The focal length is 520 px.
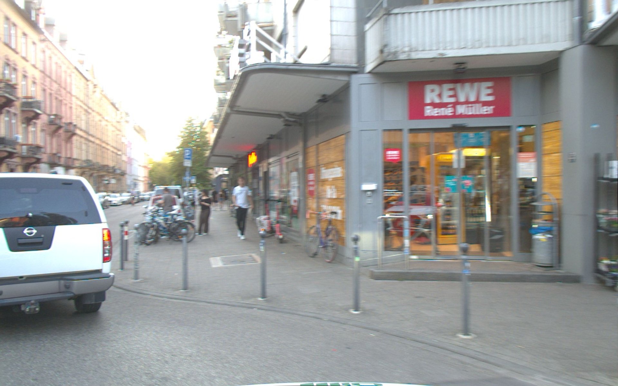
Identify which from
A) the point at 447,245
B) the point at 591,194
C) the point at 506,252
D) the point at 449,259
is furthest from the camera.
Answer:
the point at 447,245

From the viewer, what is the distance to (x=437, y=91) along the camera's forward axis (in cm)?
944

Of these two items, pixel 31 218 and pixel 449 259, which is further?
pixel 449 259

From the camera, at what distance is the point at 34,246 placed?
18.1ft

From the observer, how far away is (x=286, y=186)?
1654 centimetres

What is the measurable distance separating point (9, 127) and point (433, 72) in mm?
39219

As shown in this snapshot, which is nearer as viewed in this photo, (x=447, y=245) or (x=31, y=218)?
(x=31, y=218)

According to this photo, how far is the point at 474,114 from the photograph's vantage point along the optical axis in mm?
9305

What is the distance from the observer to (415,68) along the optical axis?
9447 mm

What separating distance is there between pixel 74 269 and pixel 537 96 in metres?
7.73

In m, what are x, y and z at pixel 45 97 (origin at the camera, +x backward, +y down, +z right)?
(-48.76, -8.24, -25.24)

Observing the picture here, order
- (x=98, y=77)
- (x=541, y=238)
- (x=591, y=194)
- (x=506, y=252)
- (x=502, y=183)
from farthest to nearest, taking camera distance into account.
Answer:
(x=98, y=77)
(x=502, y=183)
(x=506, y=252)
(x=541, y=238)
(x=591, y=194)

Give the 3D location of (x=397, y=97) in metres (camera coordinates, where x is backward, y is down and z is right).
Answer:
(-9.53, -1.62, 1.52)

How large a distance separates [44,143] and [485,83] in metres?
48.6

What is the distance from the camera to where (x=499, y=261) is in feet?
29.4

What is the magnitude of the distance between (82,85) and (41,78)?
18.9m

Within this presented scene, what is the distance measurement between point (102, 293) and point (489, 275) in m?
5.63

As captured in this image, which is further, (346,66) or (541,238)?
(346,66)

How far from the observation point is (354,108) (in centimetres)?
969

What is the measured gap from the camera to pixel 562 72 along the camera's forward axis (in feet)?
27.8

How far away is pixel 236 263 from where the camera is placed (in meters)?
10.7

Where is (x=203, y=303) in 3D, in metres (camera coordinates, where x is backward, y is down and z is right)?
(-7.38, 1.53, -1.57)

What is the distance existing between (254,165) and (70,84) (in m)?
42.6
